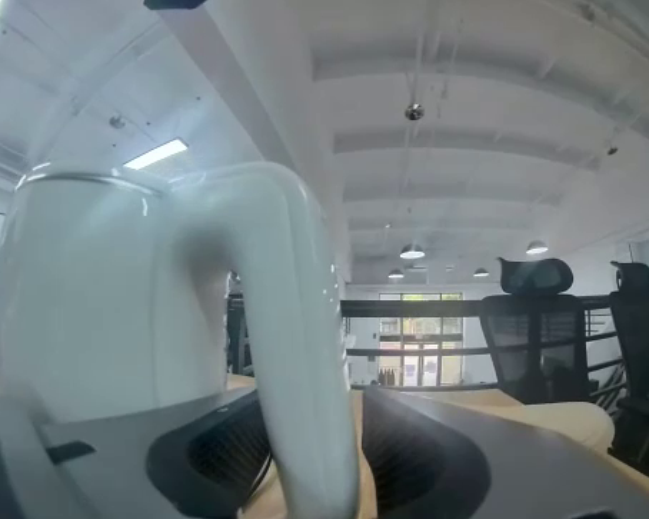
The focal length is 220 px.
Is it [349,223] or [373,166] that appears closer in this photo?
[373,166]

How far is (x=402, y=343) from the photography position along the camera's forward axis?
6.386 metres

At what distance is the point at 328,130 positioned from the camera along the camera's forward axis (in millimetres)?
3235

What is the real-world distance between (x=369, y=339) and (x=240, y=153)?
6180 mm

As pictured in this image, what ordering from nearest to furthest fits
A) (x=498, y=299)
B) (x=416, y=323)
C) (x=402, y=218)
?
(x=498, y=299) → (x=402, y=218) → (x=416, y=323)

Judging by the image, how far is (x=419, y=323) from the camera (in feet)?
21.010

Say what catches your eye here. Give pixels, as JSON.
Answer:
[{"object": "handle", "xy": [299, 348]}]

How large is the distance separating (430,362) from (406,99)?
7.233m

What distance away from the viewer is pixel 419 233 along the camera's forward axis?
19.233 feet

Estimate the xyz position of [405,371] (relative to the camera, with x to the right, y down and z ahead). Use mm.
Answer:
(2771, 3745, 6460)

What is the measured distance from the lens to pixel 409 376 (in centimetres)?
636.4

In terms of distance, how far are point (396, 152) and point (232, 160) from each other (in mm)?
3004

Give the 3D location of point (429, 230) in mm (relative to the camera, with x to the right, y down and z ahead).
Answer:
(2900, -825, 5629)

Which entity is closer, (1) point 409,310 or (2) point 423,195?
(1) point 409,310

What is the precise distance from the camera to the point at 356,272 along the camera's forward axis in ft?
22.860

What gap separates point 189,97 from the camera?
7.663 ft

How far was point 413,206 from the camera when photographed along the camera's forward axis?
16.209 feet

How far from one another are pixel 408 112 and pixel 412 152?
5.815 ft
